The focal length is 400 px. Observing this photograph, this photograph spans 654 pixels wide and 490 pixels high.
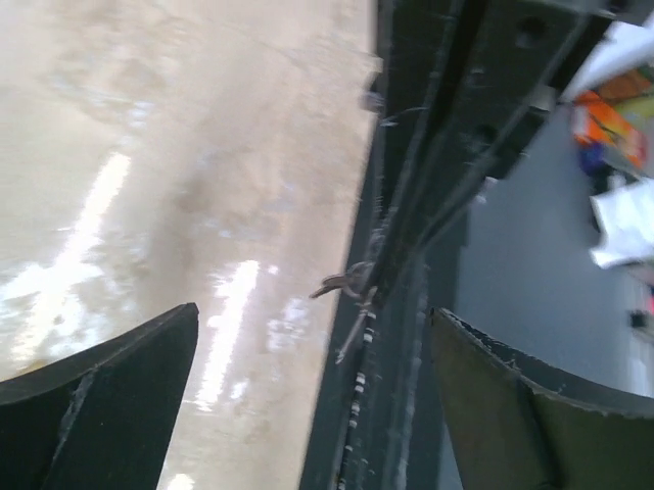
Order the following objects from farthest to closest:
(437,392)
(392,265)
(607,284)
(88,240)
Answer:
1. (607,284)
2. (437,392)
3. (88,240)
4. (392,265)

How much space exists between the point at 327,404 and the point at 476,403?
28.7 centimetres

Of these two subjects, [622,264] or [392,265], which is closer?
[392,265]

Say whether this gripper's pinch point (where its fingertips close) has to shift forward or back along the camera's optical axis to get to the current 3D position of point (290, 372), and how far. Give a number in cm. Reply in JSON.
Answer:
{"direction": "forward", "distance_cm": 20.6}

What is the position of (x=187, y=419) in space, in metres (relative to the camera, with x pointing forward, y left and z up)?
(0.303, 0.112, -0.131)

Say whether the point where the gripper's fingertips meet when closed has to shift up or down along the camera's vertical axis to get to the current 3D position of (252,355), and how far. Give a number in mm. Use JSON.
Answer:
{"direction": "down", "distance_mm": 68}

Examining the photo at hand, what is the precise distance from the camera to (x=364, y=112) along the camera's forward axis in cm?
48.1

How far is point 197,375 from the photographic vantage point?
314 mm

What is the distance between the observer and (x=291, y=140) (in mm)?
417

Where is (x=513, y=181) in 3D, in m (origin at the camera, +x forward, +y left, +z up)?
(0.594, -0.270, 0.100)

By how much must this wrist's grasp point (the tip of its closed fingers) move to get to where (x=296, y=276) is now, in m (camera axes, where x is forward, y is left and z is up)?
(0.233, 0.027, -0.002)

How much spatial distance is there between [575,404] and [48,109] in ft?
1.249

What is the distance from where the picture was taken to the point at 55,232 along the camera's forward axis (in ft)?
0.948

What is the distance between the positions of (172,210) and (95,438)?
277 mm

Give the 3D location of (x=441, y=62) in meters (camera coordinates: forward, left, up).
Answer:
(0.119, -0.032, 0.056)

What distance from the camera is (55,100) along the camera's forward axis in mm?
311

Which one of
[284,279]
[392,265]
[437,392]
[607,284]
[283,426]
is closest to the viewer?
[392,265]

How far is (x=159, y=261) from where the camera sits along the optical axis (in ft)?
1.053

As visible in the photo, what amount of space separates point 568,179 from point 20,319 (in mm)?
763

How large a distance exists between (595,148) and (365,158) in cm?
50.3

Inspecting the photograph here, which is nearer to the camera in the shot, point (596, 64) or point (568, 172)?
point (596, 64)

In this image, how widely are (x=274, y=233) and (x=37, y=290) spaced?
0.189 m

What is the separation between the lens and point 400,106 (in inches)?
5.21

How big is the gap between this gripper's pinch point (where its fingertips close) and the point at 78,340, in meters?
0.221

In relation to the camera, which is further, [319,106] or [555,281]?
[555,281]

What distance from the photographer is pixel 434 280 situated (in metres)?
0.462

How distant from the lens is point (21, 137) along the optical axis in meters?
0.293
